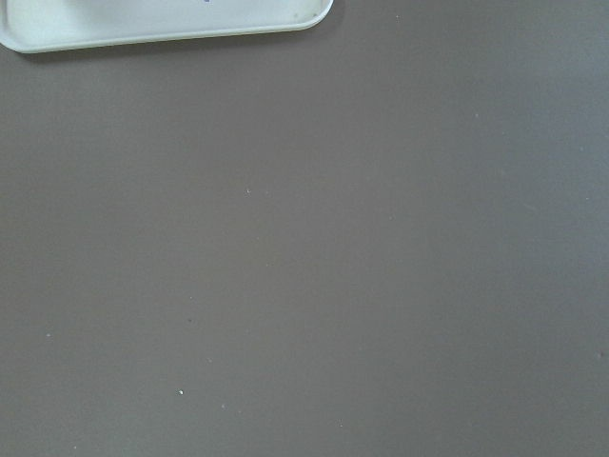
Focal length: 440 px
The spot at [96, 339] sits 38.1 cm from the camera.
From the spot at [326, 387] to the spot at [96, 339] it is 20.2 cm.
The spot at [251, 300] sits 38.1 cm from the camera.
The distance from the spot at [251, 300] to the spot at [127, 115] is 19.8 cm.
The distance from the camera to the spot at [78, 74] is 39.7 cm.
Seen from the camera, the spot at [144, 335] lies at a depth of 38.0 cm.
